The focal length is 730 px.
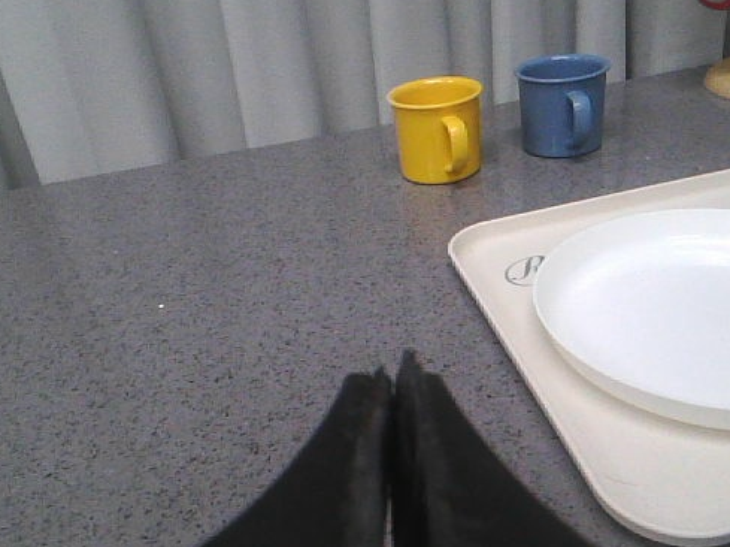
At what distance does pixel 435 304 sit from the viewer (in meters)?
0.436

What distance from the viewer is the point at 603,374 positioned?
33.3 cm

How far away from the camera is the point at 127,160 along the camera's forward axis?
72.3 cm

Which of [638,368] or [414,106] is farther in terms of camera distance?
[414,106]

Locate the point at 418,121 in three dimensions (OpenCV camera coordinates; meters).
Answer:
(0.042, -0.119, 0.571)

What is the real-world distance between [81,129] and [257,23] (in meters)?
0.193

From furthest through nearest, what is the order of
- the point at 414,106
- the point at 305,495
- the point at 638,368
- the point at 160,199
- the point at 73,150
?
the point at 73,150 → the point at 160,199 → the point at 414,106 → the point at 638,368 → the point at 305,495

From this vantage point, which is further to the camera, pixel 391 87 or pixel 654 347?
pixel 391 87

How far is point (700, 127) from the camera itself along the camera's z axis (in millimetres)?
628

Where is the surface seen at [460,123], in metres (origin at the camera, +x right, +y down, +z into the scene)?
(0.074, -0.116, 0.559)

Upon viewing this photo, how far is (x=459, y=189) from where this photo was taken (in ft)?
1.911

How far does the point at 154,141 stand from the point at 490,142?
12.73 inches

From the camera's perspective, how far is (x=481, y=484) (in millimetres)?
84

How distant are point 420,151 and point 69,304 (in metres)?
0.282

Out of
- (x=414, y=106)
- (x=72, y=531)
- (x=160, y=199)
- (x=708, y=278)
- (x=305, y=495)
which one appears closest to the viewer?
(x=305, y=495)

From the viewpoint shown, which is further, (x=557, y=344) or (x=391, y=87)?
(x=391, y=87)

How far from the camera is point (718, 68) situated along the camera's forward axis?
0.734m

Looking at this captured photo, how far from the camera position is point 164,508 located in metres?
0.324

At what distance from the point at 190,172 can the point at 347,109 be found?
17.1 centimetres

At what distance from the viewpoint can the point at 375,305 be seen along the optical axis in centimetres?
44.4

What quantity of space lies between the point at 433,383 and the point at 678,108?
2.139ft

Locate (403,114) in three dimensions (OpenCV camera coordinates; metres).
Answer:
(0.031, -0.127, 0.580)

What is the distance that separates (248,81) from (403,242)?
0.294 metres
